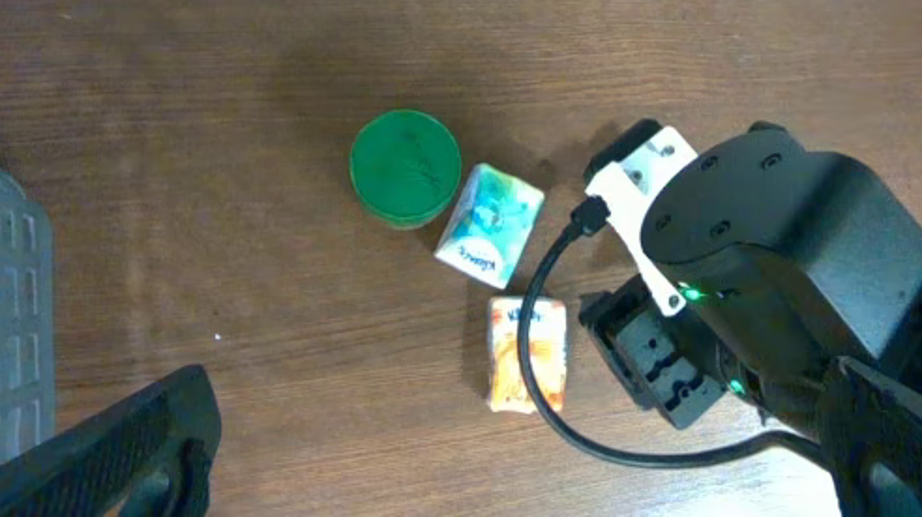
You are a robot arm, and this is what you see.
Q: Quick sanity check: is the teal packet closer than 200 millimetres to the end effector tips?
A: nope
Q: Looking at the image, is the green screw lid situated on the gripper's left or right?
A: left
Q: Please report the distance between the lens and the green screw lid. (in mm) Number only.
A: 362
